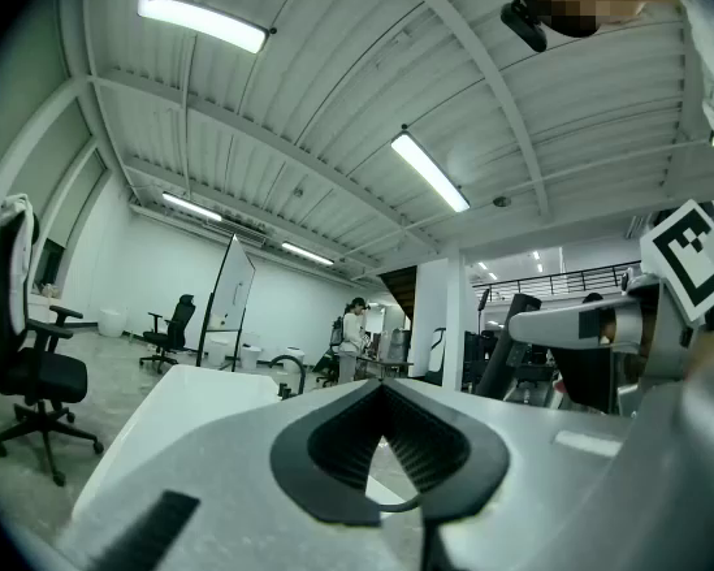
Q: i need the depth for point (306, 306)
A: Looks like 4.99 metres.
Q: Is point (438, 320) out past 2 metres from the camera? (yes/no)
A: yes
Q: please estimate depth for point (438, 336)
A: Estimated at 3.32 metres.
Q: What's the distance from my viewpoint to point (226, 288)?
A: It's about 1.68 metres away.
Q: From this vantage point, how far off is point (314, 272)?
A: About 4.93 metres from the camera.
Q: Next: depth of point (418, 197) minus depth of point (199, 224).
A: Depth difference is -1.06 metres.
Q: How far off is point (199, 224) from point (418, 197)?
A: About 4.19 metres, straight-line.
